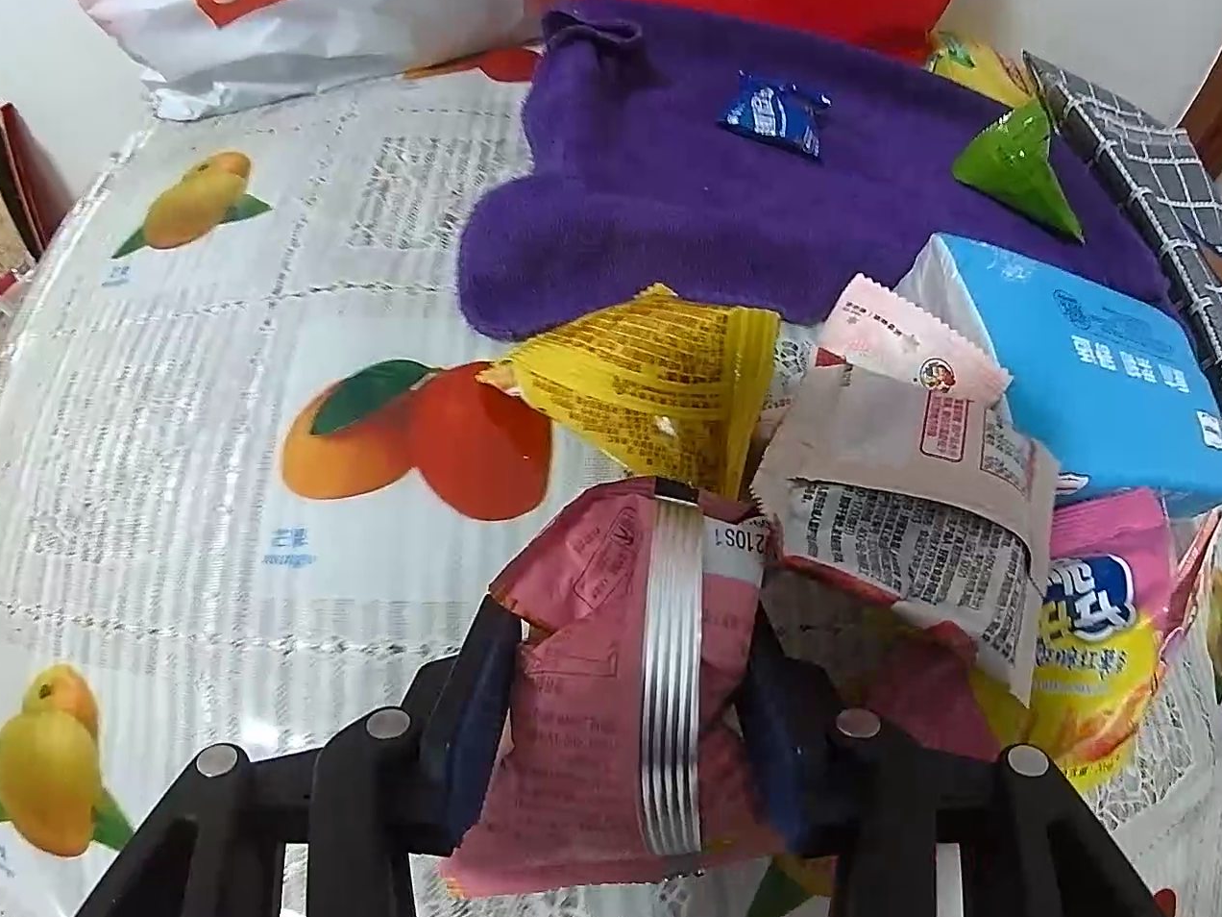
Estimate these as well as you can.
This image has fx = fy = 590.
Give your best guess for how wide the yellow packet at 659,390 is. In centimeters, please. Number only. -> 4.2
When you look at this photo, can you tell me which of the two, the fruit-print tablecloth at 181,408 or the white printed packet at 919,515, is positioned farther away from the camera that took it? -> fruit-print tablecloth
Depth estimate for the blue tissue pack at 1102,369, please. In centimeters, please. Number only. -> 13.7
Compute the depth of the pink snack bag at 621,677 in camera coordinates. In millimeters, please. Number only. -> 92
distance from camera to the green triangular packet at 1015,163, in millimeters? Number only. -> 242
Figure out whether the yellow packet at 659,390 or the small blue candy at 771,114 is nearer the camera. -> yellow packet
